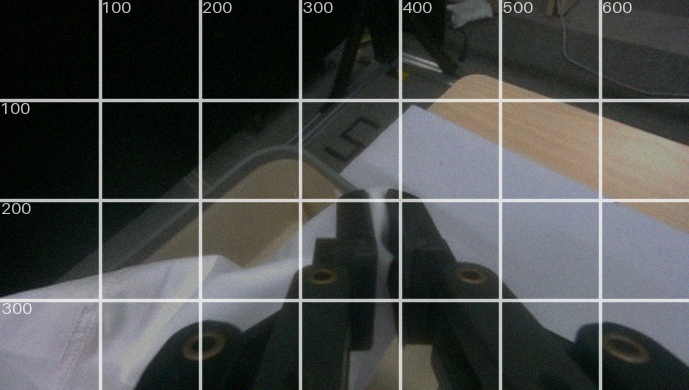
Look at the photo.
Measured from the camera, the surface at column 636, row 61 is 1185 millimeters away.
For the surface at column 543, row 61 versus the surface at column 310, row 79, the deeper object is the surface at column 310, row 79.
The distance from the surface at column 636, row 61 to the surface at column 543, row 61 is 278 millimeters.
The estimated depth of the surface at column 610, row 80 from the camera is 1164 millimeters.
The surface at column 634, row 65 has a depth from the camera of 1175 millimeters.
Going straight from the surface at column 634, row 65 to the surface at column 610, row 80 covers 104 millimeters.
